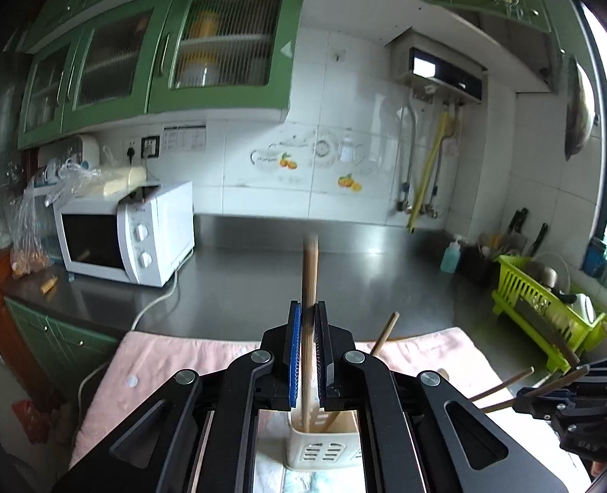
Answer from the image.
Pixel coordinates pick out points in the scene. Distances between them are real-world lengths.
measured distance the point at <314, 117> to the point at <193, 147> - 18 inches
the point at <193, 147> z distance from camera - 31 inches
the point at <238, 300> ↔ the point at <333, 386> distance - 23 inches
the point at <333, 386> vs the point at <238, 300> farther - the point at <238, 300>
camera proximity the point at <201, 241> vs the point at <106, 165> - the point at <106, 165>
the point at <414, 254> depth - 41 inches
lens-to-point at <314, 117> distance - 32 inches
